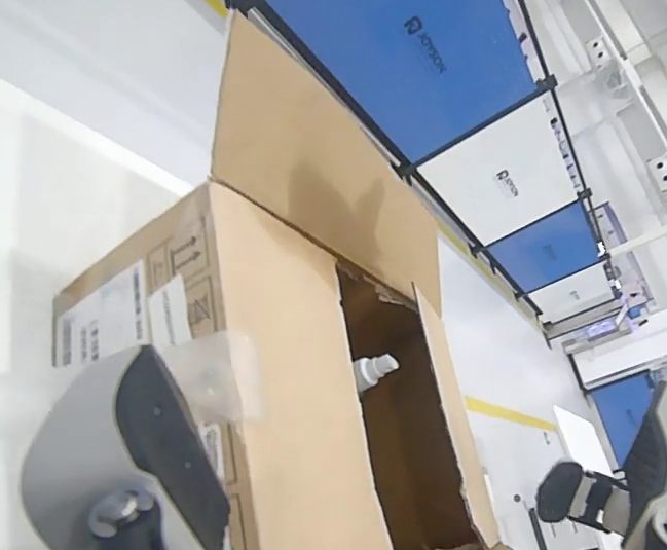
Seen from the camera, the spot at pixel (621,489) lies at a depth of 0.37 metres.
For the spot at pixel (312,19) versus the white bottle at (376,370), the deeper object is the spot at pixel (312,19).
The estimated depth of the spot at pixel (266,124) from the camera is 0.34 metres.
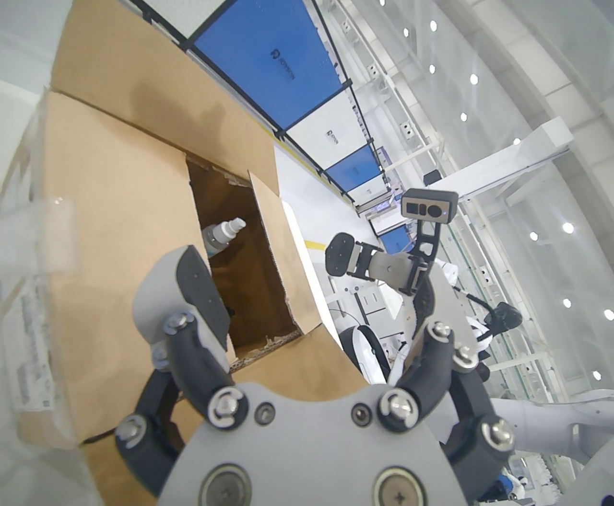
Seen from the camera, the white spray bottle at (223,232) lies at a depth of 0.31 metres.
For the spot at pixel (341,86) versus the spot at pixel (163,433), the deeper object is the spot at pixel (341,86).
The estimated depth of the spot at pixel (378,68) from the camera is 4.96 metres.
